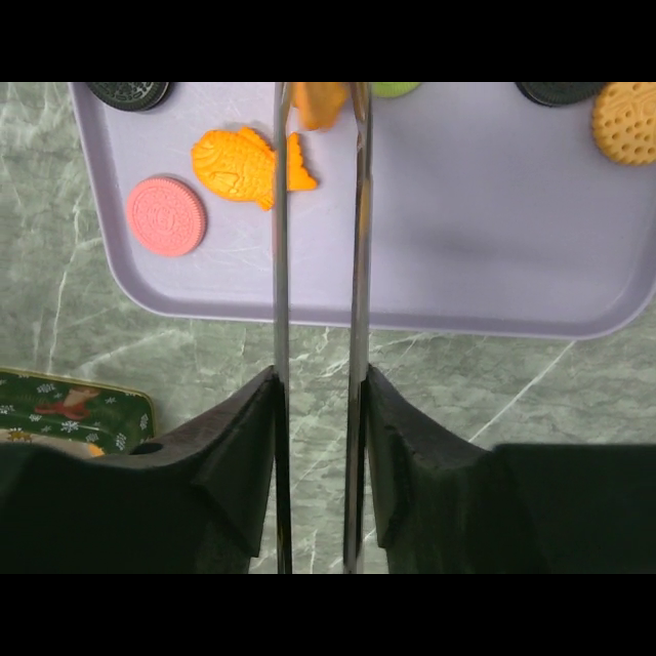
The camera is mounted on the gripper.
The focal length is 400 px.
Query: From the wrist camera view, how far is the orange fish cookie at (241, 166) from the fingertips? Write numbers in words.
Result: One hundred nineteen millimetres
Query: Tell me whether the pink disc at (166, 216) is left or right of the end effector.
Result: Left
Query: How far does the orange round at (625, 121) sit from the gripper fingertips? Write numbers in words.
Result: One hundred eighty millimetres
